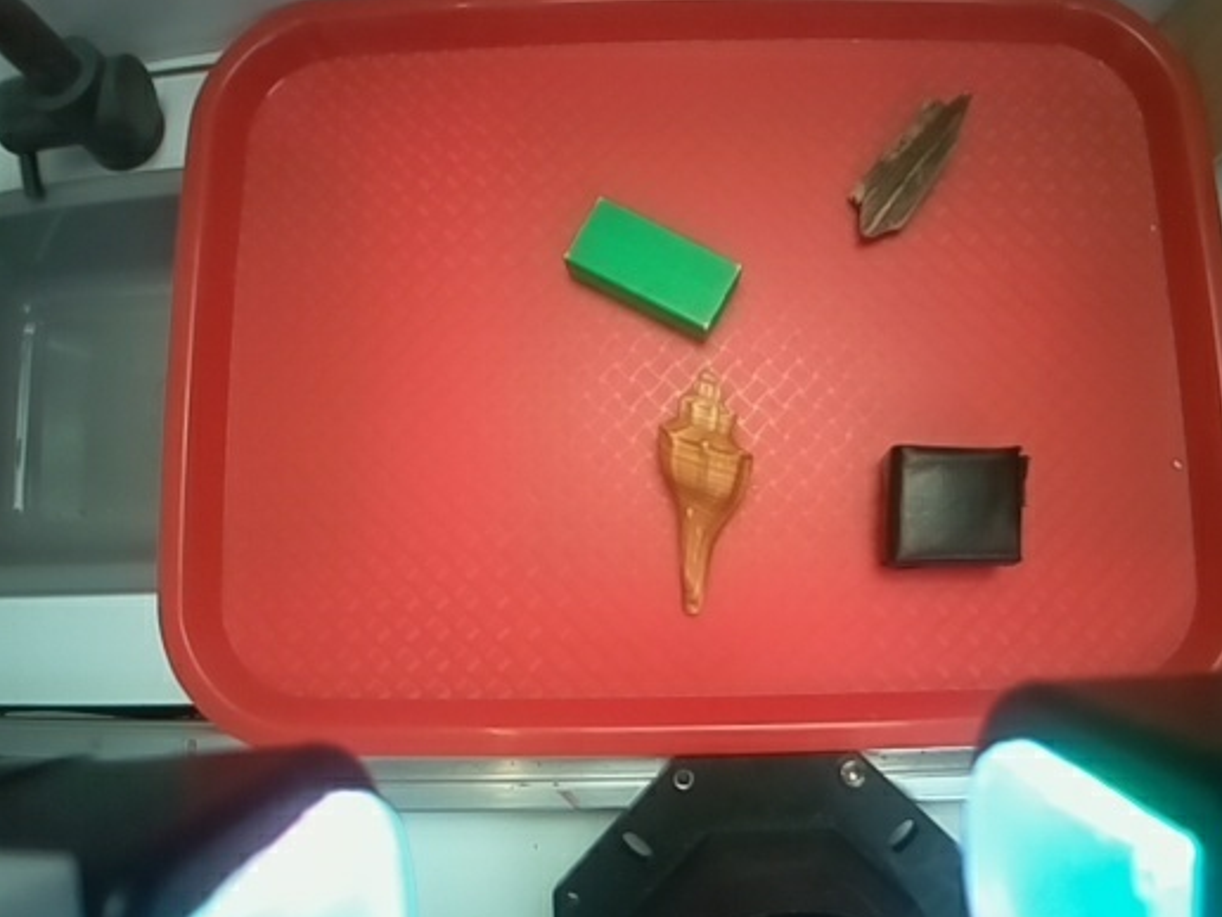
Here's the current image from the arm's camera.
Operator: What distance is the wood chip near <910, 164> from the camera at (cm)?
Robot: 30.3 cm
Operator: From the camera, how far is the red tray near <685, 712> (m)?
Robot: 0.283 m
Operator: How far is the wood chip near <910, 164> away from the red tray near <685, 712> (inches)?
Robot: 9.0 in
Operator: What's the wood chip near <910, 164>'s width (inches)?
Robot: 0.9 in
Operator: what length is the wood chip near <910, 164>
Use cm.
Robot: 7.0 cm
